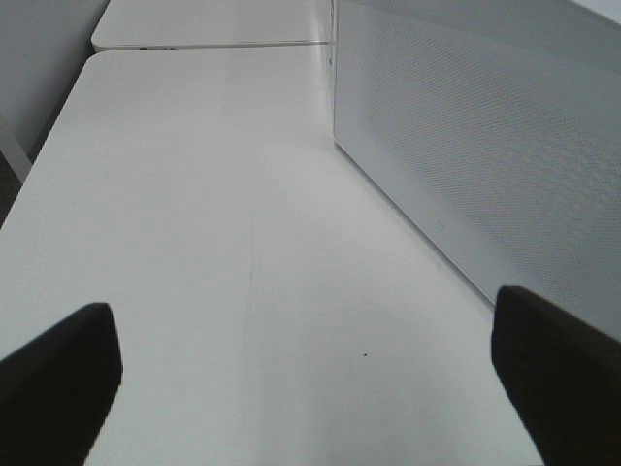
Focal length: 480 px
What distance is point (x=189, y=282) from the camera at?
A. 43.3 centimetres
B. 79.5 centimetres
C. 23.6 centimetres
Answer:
A.
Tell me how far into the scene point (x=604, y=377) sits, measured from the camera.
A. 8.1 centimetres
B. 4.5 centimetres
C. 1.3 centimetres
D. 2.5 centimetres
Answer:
A.
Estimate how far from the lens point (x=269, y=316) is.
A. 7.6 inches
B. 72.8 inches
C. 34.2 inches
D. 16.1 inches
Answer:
D.
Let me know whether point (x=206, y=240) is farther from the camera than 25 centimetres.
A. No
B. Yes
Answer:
B.
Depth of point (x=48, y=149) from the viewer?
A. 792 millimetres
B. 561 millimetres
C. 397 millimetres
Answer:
B.
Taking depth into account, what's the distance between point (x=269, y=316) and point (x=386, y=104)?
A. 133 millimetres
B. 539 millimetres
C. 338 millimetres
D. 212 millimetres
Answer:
D.
